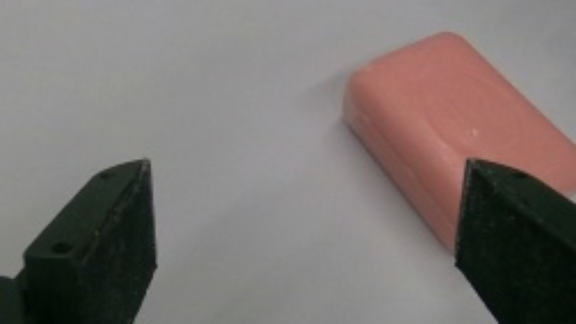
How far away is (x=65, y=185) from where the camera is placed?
0.177 metres

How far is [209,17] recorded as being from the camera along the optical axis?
22.9 centimetres

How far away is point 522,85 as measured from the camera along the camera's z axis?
221 mm

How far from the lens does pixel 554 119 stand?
0.698 ft

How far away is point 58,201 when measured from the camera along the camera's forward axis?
6.82 inches

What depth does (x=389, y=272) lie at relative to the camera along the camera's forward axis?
17.1cm

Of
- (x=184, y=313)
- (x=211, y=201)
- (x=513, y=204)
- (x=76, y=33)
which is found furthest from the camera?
(x=76, y=33)

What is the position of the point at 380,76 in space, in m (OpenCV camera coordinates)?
(0.033, -0.031, 0.180)

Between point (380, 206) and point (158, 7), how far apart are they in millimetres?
137

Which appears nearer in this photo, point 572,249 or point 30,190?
point 572,249

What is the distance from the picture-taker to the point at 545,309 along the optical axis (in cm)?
7.8

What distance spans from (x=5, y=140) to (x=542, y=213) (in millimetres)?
183

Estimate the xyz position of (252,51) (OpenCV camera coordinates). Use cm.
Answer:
(-1.6, -4.9, 21.9)

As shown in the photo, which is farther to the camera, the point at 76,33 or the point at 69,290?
the point at 76,33

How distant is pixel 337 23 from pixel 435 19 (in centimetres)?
4.7

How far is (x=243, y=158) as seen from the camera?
19.0cm

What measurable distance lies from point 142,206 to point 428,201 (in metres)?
0.108

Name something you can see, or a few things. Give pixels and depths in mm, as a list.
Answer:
- bar [465, 131]: 170 mm
